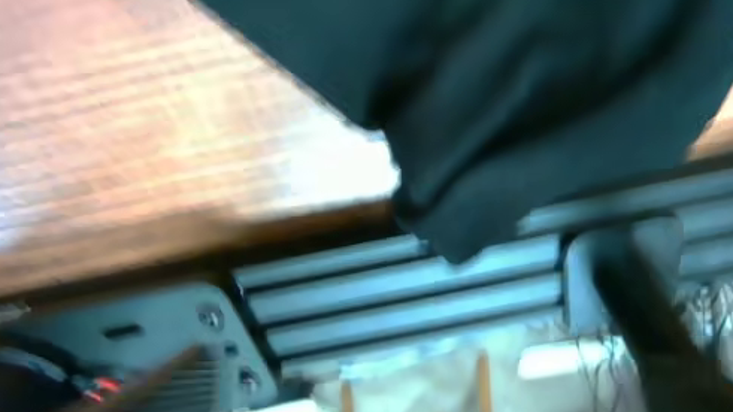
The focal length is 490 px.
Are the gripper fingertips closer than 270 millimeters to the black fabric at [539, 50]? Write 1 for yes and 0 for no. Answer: 1
